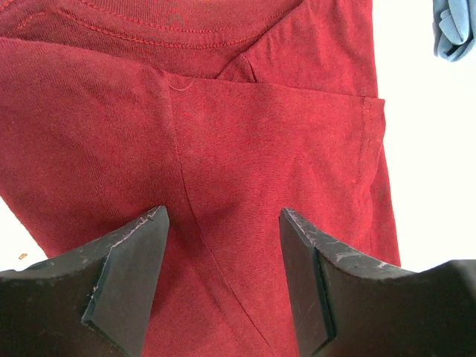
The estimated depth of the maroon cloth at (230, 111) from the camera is 16.4 centimetres.
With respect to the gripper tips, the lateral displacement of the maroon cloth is 0.4 centimetres right.
